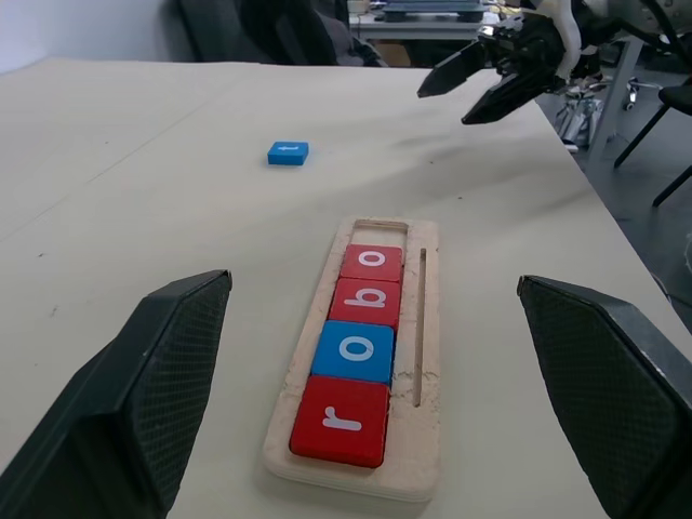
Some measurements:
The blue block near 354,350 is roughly 0.03 m across.
